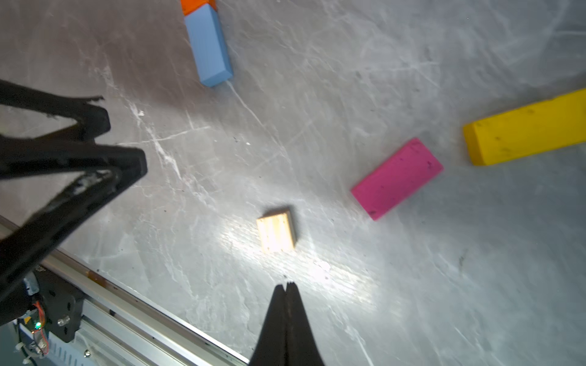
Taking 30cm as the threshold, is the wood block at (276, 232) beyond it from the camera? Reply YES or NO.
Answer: NO
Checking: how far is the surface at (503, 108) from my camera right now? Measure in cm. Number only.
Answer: 14.7
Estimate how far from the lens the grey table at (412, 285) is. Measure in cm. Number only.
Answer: 16.8
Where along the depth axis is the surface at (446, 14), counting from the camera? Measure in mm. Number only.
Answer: 152
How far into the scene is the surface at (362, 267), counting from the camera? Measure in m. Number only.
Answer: 0.178
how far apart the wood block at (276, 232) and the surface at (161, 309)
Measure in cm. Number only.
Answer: 18.0
